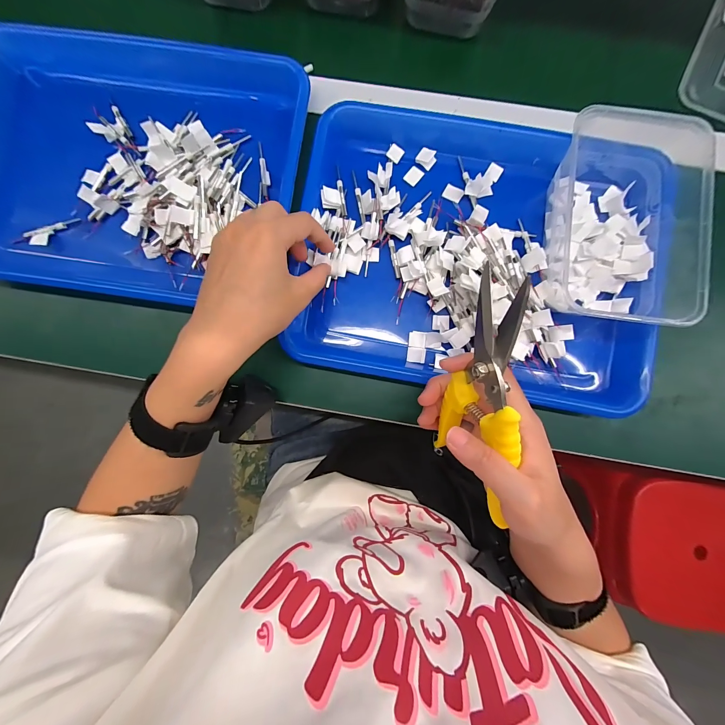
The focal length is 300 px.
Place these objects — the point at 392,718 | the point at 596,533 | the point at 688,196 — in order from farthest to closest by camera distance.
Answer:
the point at 596,533
the point at 688,196
the point at 392,718

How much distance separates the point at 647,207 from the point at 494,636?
367 mm

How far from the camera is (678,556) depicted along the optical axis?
1.848ft

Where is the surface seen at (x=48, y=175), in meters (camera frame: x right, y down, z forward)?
(-0.365, -0.218, 0.355)

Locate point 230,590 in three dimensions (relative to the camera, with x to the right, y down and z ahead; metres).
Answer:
(-0.089, 0.155, 0.207)

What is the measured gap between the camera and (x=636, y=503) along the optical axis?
571 millimetres

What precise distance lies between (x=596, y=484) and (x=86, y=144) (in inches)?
40.50

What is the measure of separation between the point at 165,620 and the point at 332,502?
0.17m

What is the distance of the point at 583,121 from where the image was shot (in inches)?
9.46

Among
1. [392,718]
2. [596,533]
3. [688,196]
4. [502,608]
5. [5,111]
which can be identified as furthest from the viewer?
[596,533]

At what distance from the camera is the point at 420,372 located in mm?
290

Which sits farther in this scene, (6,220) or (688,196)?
(6,220)

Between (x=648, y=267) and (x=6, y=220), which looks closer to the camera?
(x=648, y=267)

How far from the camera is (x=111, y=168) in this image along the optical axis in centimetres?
30.7

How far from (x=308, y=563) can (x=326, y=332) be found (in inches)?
7.41

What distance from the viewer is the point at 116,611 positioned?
16.6 cm

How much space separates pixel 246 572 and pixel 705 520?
0.79 m

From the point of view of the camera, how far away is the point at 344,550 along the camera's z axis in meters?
0.23

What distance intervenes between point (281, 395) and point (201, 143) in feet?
0.84

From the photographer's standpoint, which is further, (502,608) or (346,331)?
(346,331)

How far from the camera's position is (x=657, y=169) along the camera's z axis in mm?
272

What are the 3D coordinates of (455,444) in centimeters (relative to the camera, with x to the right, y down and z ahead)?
(5.9, 5.2, 19.4)

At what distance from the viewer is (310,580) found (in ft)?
0.66
